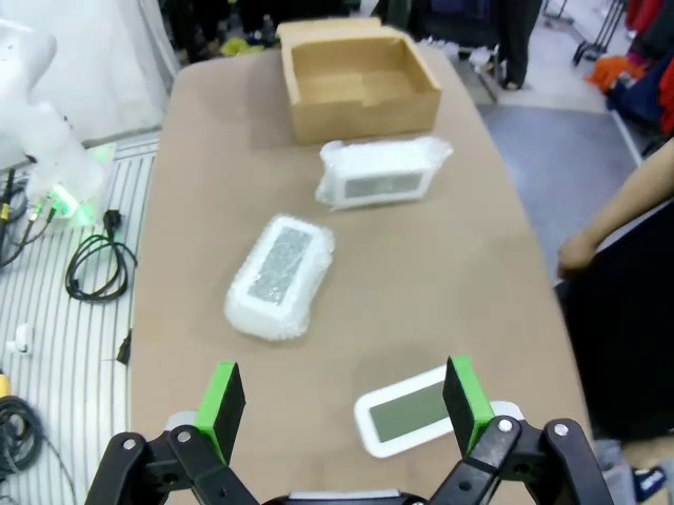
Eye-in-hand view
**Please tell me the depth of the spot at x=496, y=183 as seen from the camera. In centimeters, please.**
~59.0 centimeters

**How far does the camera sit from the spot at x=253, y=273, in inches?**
~17.1 inches

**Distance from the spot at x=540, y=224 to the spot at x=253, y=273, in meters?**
~1.633 meters

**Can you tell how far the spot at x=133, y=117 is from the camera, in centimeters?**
~167.8 centimeters

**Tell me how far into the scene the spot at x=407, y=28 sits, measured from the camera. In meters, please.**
~1.935 meters

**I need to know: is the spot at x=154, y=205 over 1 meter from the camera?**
nope

